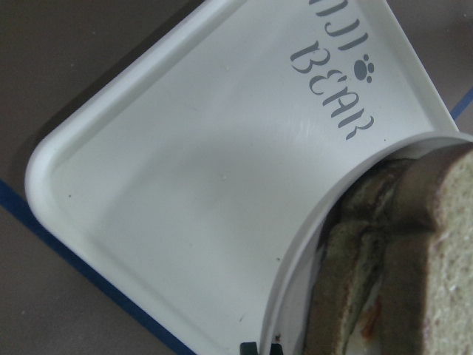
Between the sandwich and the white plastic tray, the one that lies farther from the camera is the white plastic tray.
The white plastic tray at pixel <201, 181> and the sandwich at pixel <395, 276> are 130 millimetres apart.
